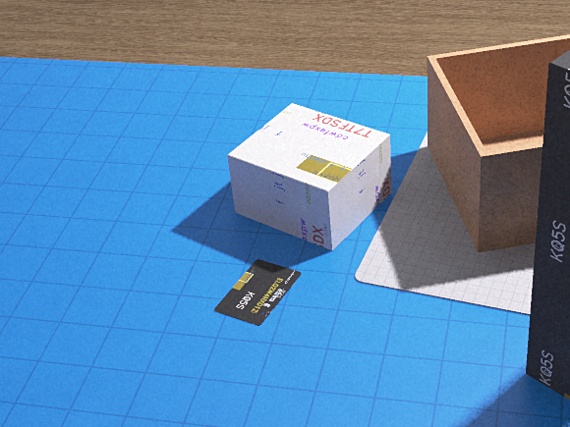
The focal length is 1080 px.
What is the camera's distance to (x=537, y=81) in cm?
121.9

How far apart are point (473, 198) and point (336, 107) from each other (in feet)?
1.026

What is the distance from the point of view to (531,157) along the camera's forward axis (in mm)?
1038

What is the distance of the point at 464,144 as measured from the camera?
1084 millimetres

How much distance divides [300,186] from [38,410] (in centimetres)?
33.6

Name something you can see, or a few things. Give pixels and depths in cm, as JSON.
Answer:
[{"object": "card", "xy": [257, 292], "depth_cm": 108.3}]

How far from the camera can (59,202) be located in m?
1.235

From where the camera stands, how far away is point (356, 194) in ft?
3.703

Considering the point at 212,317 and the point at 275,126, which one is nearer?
the point at 212,317

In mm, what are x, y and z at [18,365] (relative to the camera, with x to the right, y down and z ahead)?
(-253, 145, 1031)

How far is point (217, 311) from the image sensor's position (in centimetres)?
106.6

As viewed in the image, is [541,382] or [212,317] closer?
[541,382]

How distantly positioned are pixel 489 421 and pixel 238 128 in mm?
544

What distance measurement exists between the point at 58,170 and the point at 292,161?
0.321 m

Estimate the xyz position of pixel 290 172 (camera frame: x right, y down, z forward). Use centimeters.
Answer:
(0.6, -4.2, 110.8)

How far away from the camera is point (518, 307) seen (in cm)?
103.2

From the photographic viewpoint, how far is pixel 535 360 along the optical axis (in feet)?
3.104

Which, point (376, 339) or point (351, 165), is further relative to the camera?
point (351, 165)
